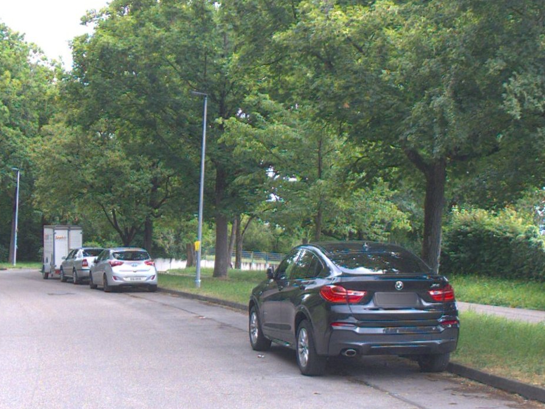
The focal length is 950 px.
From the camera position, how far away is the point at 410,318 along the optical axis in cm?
1151

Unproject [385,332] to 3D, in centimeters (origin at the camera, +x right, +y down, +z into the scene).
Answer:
(131, 143, 1122)

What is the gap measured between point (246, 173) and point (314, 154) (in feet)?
22.5

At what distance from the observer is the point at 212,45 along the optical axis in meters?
29.7

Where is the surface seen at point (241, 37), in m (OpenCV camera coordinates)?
(-0.63, -3.21, 19.34)

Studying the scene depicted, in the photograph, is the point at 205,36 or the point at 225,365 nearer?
the point at 225,365

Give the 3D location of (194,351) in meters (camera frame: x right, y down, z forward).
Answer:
(-1.20, 2.15, 14.44)

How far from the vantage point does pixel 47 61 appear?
2634 inches

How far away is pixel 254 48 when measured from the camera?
64.6ft

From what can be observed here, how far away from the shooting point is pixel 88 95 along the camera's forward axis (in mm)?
32230

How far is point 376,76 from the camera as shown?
630 inches

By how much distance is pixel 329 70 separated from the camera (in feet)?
64.4

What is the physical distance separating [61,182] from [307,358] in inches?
1320

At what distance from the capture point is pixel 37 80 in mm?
65247

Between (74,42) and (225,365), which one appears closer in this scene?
(225,365)

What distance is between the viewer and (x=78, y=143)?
40.8 m

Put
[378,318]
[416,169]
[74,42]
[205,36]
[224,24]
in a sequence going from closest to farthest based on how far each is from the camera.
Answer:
[378,318], [224,24], [416,169], [205,36], [74,42]

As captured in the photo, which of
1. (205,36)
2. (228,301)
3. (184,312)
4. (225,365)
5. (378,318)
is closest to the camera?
(378,318)

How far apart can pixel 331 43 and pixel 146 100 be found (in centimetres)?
1998

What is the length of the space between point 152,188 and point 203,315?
2398 centimetres

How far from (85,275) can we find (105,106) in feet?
22.9

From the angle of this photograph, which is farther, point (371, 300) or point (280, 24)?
point (280, 24)

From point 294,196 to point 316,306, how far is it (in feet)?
47.4
